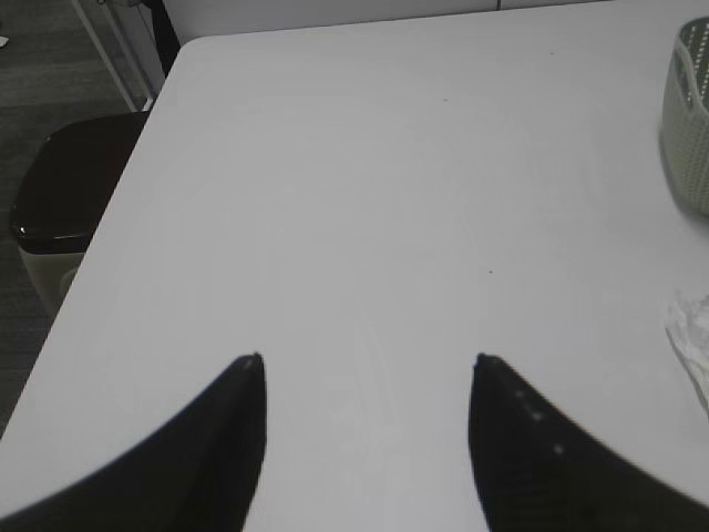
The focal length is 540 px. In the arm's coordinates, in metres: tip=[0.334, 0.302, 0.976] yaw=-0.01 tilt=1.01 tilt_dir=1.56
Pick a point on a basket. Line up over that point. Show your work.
Basket: pixel (685, 115)
Spot straight below the gripper: below the picture
Error right in the picture ≈ 0.236 m
Error up in the picture ≈ 0.280 m
Picture right, in the arm's axes = (cos(yaw), sin(yaw)) = (cos(-0.01), sin(-0.01)) = (1.000, -0.010)
Picture up, in the arm's axes = (-sin(yaw), cos(yaw)) = (0.010, 1.000)
Move = error right * picture right + error up * picture up = 0.236 * (1.000, -0.010) + 0.280 * (0.010, 1.000) = (0.239, 0.278) m
Target = tip + move = (0.334, 0.302) + (0.239, 0.278) = (0.573, 0.580) m
Distance to move = sqrt(0.239^2 + 0.278^2) = 0.367 m
Lined up before the move (within 0.02 m)? 0.367 >= 0.02, so no
